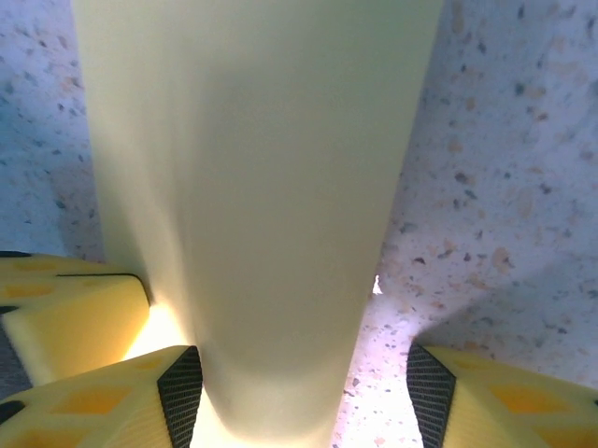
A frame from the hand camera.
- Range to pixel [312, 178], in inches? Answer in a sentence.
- From the viewpoint of this photo, pixel [312, 178] is 3.2 in away.
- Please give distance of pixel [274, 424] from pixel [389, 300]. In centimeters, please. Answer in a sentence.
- Pixel [389, 300] lies at a distance from pixel [274, 424] of about 6.0 cm.
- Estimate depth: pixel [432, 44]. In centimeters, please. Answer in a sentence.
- Pixel [432, 44] sits 6.5 cm from the camera.
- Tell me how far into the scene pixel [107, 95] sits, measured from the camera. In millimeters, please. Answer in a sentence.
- The range from the camera to pixel [107, 95] is 91 mm.
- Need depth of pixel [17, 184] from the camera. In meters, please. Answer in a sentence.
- Pixel [17, 184] appears at a camera distance of 0.118 m.
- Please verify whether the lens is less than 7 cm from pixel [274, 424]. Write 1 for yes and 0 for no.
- 0
